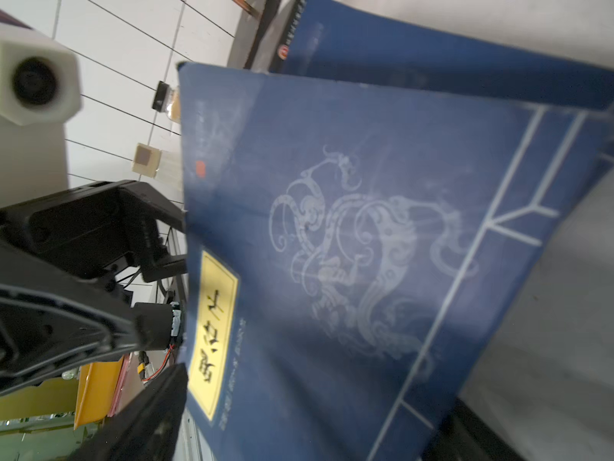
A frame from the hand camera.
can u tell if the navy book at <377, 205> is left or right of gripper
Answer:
right
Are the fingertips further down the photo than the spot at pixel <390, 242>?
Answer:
yes
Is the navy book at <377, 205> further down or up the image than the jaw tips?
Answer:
up
